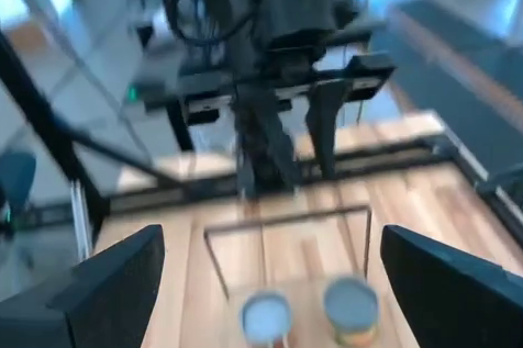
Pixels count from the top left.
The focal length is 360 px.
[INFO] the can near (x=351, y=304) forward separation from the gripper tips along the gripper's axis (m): 0.25
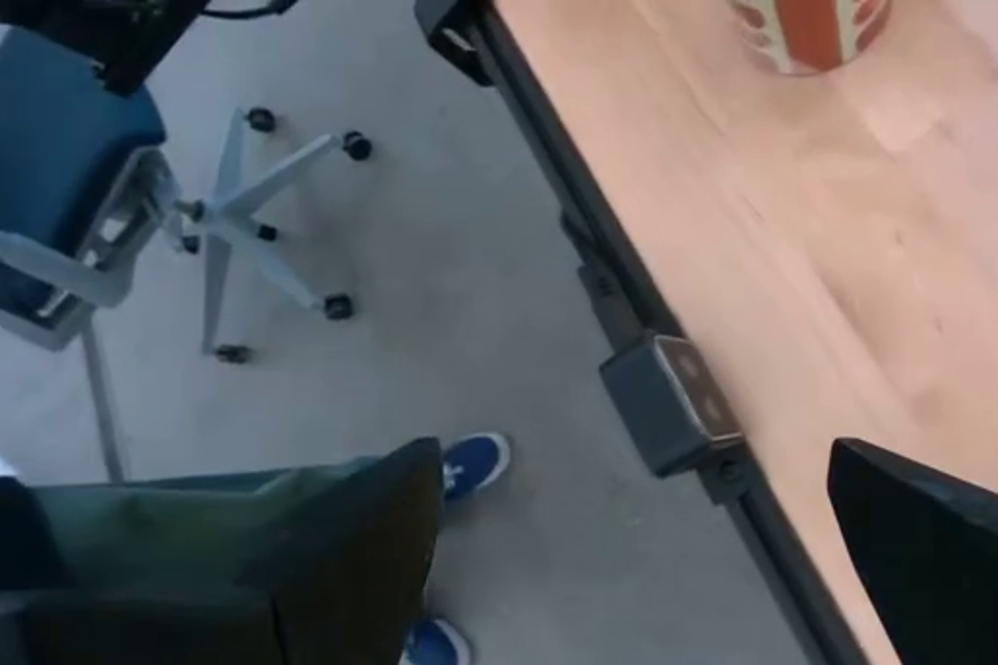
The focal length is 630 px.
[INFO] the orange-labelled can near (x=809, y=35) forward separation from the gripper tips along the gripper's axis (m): 0.16
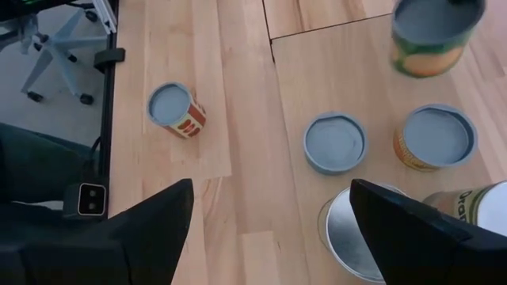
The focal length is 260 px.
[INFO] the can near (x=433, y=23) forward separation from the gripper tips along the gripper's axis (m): 0.18
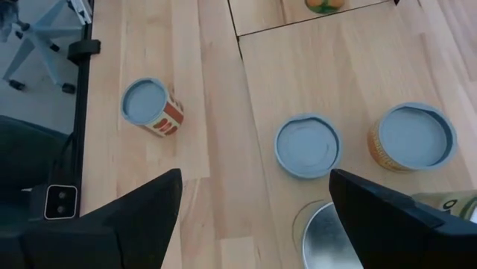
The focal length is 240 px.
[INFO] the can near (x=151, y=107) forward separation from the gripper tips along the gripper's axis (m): 0.20
